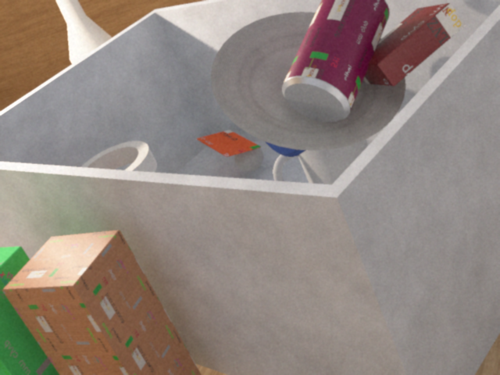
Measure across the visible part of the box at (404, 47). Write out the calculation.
Real size ≈ 10.8 cm
Edges: (365, 81), (452, 7)
Size in pixels = √((452 - 365)² + (81 - 7)²) = 114 px
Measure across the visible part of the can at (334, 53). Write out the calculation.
Real size ≈ 6.3 cm
Edges: (303, 41), (367, 67)
Size in pixels = √((367 - 303)² + (67 - 41)²) = 69 px
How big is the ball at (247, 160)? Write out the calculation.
Real size ≈ 3.7 cm
Edges: (236, 164), (263, 157)
Size in pixels = √((263 - 236)² + (164 - 157)²) = 28 px
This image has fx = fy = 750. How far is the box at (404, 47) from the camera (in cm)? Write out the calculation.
Depth = focal length · real size / size in pixels = 750 · 10.8 / 114 = 71.1 cm
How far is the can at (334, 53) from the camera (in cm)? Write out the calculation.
Depth = focal length · real size / size in pixels = 750 · 6.3 / 69 = 68.5 cm
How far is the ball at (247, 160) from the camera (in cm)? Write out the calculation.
Depth = focal length · real size / size in pixels = 750 · 3.7 / 28 = 99.1 cm
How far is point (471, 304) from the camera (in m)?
0.572
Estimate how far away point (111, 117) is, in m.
1.031
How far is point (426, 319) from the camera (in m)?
0.526
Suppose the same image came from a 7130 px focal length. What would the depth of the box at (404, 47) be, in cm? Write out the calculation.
Depth = focal length · real size / size in pixels = 7130 · 10.8 / 114 = 675.5 cm
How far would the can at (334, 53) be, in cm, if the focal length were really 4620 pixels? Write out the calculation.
Depth = focal length · real size / size in pixels = 4620 · 6.3 / 69 = 421.8 cm
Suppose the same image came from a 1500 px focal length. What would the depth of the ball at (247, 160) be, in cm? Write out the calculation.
Depth = focal length · real size / size in pixels = 1500 · 3.7 / 28 = 198.2 cm
